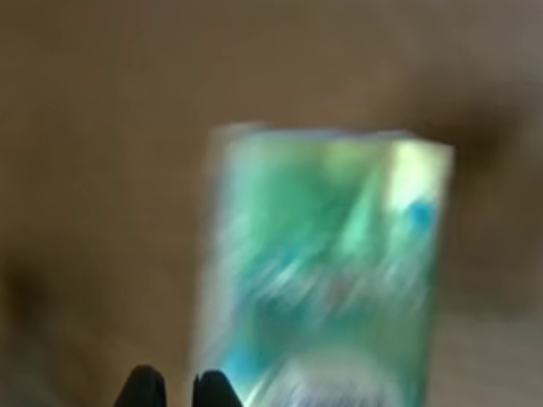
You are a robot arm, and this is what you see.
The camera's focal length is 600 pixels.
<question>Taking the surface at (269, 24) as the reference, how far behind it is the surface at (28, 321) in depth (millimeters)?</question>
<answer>136</answer>
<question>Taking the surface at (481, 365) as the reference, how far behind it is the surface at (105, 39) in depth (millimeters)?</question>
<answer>83</answer>
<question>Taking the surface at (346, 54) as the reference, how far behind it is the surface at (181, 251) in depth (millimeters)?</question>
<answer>63</answer>
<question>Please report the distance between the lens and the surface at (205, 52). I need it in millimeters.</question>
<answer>267</answer>
